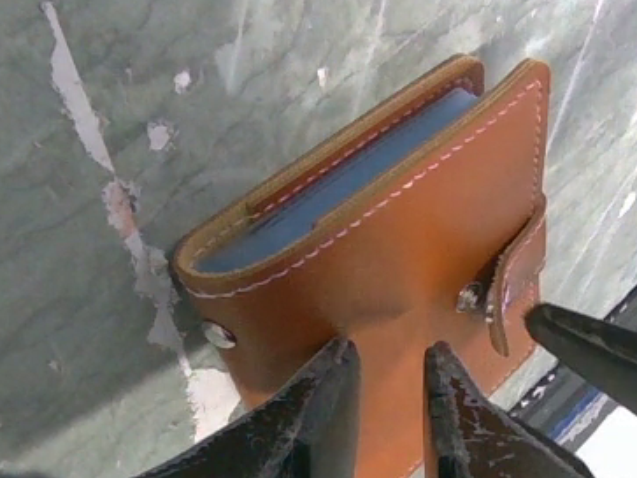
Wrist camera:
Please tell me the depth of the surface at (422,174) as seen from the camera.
13.1 cm.
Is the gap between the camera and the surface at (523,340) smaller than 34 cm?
Yep.
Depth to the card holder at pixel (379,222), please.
13.1 cm.
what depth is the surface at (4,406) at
12.2 cm.
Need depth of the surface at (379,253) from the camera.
13.6 cm.
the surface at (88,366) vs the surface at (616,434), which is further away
The surface at (616,434).
